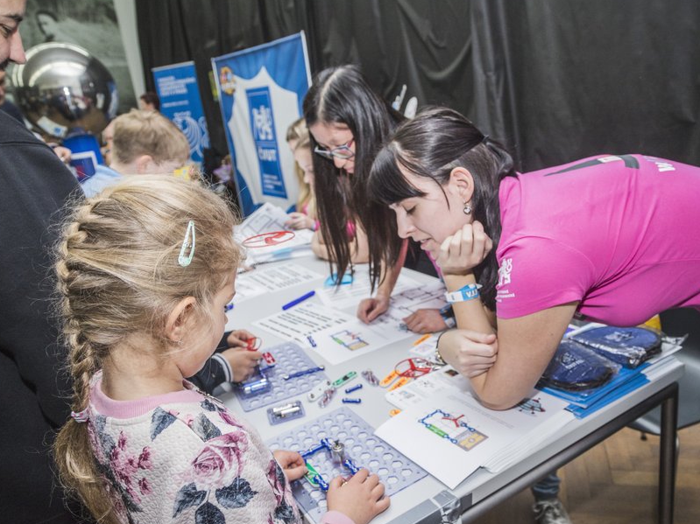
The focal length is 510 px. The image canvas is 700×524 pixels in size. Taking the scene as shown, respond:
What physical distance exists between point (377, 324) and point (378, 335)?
0.23ft

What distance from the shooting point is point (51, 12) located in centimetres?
573

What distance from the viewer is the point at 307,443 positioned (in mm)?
988

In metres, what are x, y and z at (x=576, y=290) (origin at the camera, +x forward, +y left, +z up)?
(0.82, -0.37, -0.05)

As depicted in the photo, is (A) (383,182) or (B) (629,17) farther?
(B) (629,17)

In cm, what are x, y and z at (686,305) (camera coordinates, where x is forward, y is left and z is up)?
(91, -63, -8)

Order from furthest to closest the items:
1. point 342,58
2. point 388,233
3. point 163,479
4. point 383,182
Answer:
point 342,58 → point 388,233 → point 383,182 → point 163,479

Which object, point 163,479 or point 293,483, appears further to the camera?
point 293,483

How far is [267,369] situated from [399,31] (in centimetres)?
209

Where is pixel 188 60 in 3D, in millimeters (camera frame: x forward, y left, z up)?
(5304, 1625, 2043)

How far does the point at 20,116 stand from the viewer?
11.3ft

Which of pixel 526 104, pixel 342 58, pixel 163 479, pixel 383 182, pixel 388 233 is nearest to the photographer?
pixel 163 479

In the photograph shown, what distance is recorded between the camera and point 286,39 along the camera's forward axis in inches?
142

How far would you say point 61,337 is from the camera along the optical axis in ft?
2.70

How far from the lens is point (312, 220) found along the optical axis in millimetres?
2630

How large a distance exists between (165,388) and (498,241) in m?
0.66

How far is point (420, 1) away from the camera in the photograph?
8.23ft

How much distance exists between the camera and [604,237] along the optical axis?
0.82 m

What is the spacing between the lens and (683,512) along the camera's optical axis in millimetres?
1616

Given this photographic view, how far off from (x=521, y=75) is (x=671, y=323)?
44.8 inches

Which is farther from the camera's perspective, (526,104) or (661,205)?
(526,104)

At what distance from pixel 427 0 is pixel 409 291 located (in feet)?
5.14

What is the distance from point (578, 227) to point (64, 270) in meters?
0.77
